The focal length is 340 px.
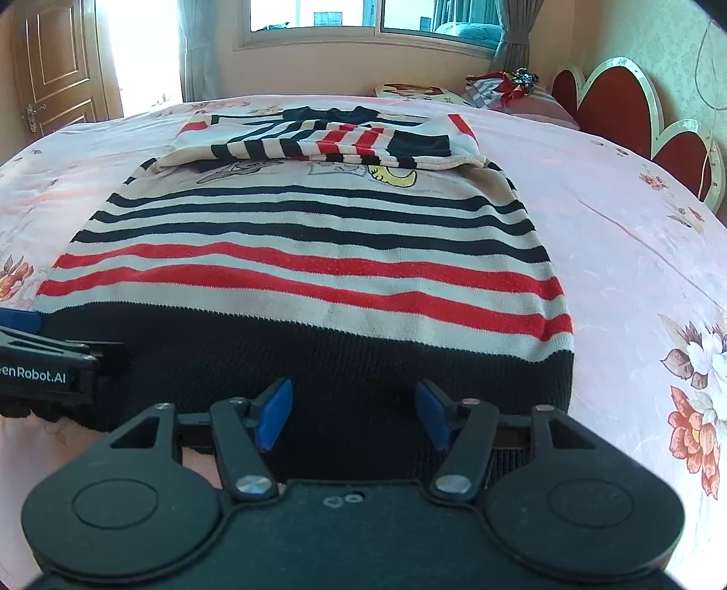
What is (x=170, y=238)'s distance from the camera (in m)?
0.240

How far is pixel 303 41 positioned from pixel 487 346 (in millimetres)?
2148

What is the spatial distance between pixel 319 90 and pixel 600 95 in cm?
160.8

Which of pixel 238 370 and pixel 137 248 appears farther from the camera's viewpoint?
pixel 137 248

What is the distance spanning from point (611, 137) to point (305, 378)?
1.772m

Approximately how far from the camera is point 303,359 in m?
0.169

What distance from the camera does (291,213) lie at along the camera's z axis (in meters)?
0.266

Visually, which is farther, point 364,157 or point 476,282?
point 364,157

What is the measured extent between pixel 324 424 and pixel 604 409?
161 mm

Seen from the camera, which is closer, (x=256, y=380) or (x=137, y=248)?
(x=256, y=380)

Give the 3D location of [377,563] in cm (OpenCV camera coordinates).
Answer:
(0.3, 3.7, 3.9)

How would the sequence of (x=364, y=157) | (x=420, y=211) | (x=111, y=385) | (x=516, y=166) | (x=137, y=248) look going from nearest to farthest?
1. (x=111, y=385)
2. (x=137, y=248)
3. (x=420, y=211)
4. (x=364, y=157)
5. (x=516, y=166)

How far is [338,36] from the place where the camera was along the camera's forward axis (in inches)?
60.41

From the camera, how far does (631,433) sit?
142mm

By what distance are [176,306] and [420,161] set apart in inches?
11.05

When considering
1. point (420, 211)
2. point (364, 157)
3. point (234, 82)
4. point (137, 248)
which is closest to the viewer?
point (137, 248)

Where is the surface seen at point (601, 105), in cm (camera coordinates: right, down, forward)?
(122.5, -101.5, 112.5)

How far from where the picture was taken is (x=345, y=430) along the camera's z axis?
0.146m

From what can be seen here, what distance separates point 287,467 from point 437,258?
168 millimetres

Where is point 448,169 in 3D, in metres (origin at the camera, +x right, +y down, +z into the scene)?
(0.103, -0.155, 0.346)

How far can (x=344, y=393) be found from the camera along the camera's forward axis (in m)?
0.157

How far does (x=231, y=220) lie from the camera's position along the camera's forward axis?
259 millimetres

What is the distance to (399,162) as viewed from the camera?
1.106 ft
